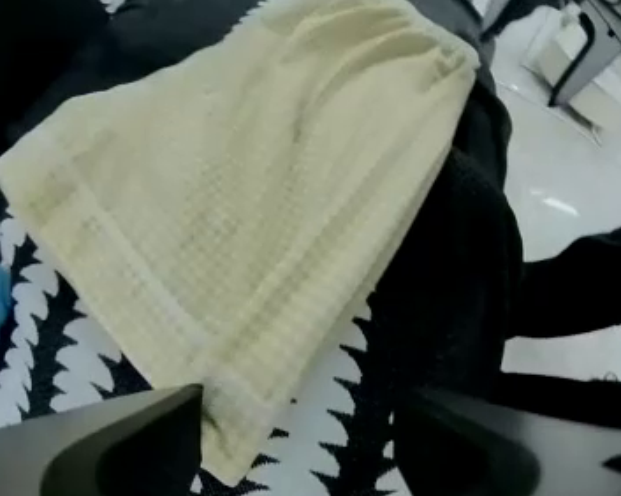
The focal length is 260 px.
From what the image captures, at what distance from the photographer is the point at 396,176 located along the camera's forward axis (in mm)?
160

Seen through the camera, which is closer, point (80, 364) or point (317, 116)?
point (80, 364)

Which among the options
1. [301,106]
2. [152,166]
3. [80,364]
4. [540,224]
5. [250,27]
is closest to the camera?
[80,364]

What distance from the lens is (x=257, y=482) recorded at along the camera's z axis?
0.350 feet

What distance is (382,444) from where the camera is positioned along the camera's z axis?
0.12m

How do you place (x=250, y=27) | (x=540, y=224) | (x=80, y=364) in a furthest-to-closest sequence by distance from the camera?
(x=540, y=224) → (x=250, y=27) → (x=80, y=364)

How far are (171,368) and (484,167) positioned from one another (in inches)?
10.93

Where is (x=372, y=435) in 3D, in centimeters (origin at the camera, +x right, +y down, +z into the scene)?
(3.4, 9.9, 12.0)

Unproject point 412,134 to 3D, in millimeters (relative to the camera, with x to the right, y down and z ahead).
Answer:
(71, -79, 173)

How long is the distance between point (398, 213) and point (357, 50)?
0.527 feet

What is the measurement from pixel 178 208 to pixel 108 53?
30.4cm

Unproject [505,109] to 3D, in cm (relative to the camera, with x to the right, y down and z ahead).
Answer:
(21.2, -15.2, 23.8)

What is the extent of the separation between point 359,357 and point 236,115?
0.18m

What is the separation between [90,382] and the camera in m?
0.11

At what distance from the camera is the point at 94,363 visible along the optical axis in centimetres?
11.8

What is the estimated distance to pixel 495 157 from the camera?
0.22m

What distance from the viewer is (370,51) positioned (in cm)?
20.0

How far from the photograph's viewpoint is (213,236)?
146 mm

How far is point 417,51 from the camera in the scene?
0.666ft

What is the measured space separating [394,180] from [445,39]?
0.622ft

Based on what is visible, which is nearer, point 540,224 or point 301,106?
point 301,106

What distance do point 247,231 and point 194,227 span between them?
0.03 meters

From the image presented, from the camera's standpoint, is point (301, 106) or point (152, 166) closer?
point (152, 166)
